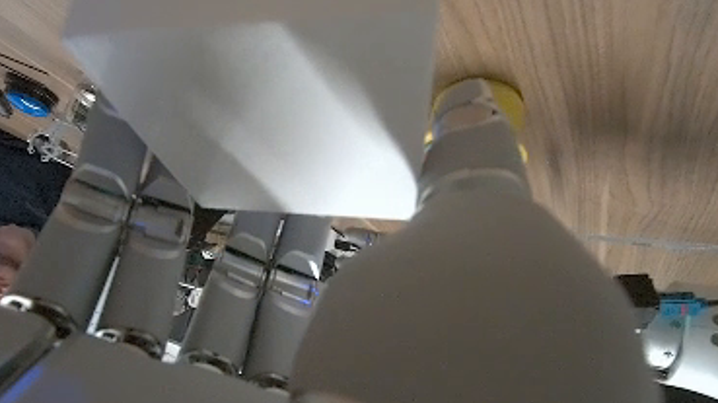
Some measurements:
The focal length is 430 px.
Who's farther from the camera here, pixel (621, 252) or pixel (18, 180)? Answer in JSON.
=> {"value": "pixel (18, 180)"}
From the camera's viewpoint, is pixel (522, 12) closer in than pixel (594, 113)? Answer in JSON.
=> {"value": true}
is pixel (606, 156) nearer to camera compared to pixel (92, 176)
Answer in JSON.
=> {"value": false}
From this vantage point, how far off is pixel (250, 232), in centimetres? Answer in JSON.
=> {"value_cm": 13.1}
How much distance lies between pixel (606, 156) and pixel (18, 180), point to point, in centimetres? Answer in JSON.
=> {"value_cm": 130.5}
